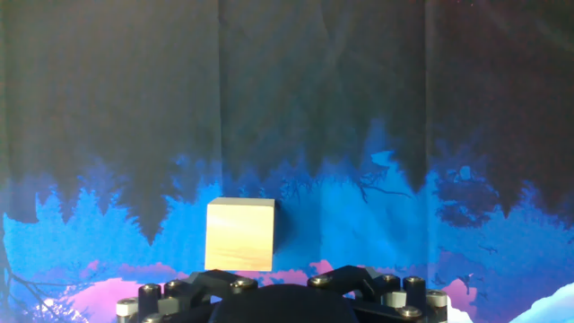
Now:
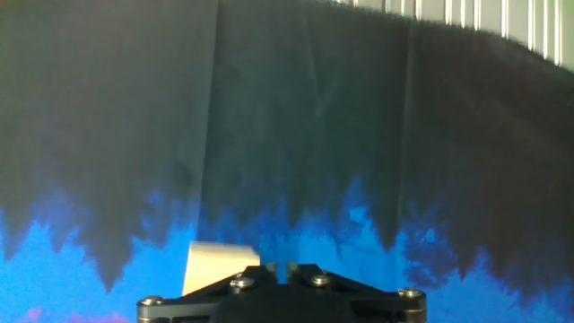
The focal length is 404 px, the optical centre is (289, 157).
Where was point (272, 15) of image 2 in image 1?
out of view
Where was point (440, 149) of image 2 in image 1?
[471, 79]
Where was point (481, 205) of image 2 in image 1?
[524, 136]
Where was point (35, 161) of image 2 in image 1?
[75, 135]
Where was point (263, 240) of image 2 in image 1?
[285, 189]
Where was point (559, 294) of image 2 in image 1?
out of view
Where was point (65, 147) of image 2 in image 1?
[97, 121]
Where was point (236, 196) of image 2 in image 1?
[255, 151]
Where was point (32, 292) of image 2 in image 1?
[88, 249]
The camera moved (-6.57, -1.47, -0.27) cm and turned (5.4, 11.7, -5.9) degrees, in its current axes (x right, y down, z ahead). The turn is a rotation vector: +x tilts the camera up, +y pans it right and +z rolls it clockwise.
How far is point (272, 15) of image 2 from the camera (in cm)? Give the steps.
Same point in image 1: out of view, so can't triangulate
Depth ≈ 41.9 cm
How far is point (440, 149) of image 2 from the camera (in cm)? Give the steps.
Same point in image 1: (471, 79)
Lens distortion: small
Without the rotation = (471, 79) rotated by (-5.4, -11.7, 5.9) degrees = (382, 135)
Parallax in x = 382 − 440 = -58 px
Pixels from centre = 382 − 289 = 93 px
Depth = (focal length × move right − pixels from centre × move ahead) / parallax = (404 × (-6.57) − 93 × (-0.27)) / (-58) = (-2654.28 − (-25.11)) / (-58) = -2629.17 / (-58) = 45.3 cm
